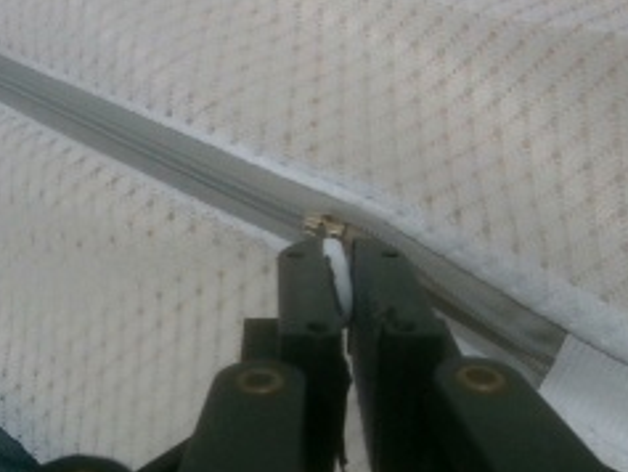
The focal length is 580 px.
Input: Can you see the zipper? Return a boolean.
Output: true
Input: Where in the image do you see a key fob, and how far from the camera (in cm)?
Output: no key fob visible
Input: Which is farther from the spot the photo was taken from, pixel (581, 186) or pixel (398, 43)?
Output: pixel (398, 43)
